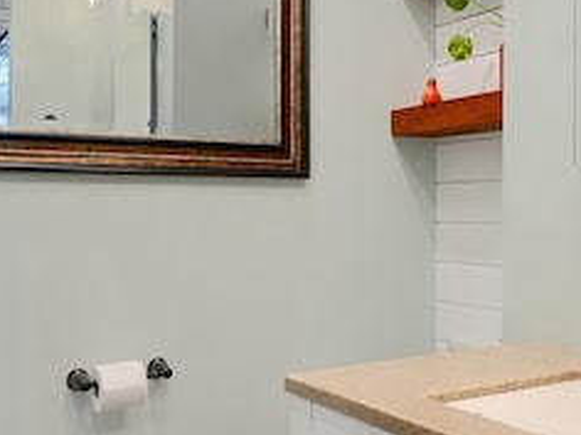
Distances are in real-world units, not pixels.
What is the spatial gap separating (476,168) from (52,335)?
127cm

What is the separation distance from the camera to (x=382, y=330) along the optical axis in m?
2.21

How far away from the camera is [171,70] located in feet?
6.16

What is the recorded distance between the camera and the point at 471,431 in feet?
2.89

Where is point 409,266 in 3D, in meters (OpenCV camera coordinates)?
(0.37, 0.15, 2.26)

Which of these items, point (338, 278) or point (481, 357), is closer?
point (481, 357)

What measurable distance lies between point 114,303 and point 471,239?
1060 millimetres

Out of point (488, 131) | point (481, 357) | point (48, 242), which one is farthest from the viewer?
point (488, 131)

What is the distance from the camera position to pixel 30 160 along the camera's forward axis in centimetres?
169

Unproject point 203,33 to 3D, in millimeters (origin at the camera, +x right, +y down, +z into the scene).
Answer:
(-234, -500, 1946)

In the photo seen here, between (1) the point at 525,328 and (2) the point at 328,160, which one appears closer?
(1) the point at 525,328

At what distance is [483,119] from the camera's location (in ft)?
6.16

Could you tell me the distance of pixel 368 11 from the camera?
2.16 metres

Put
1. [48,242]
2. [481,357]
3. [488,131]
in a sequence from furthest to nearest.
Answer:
[488,131], [48,242], [481,357]

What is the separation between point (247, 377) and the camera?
6.57ft

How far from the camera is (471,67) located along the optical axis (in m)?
1.97

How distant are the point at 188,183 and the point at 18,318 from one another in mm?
528

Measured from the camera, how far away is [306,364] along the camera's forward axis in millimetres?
2092

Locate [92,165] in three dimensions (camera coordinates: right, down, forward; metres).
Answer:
(-0.48, -0.13, 1.76)

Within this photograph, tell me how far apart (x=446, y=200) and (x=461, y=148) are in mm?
172

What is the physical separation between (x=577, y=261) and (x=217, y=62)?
1.06 metres

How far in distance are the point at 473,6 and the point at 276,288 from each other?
3.34 feet
